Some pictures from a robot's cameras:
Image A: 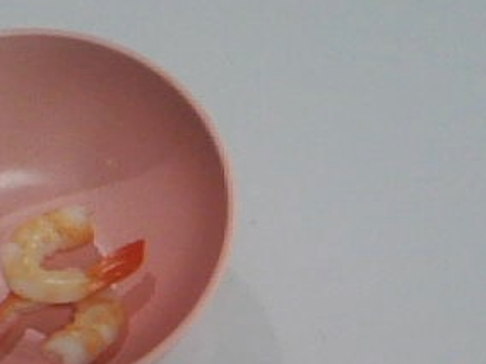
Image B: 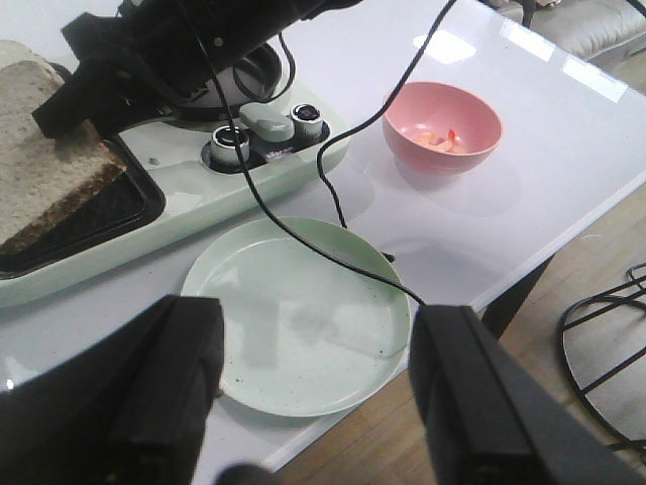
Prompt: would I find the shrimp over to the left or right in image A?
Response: left

